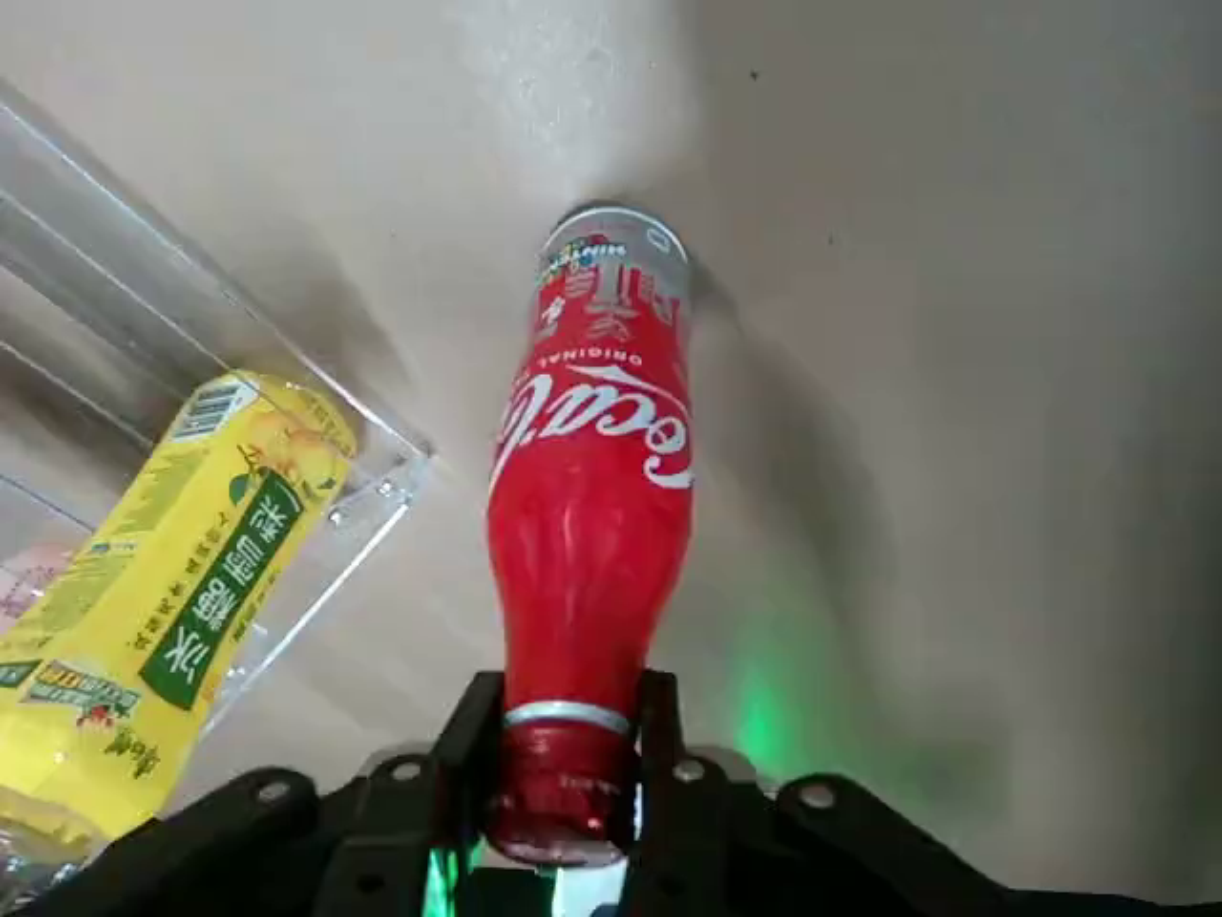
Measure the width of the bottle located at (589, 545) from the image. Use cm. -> My estimate is 4.4 centimeters.
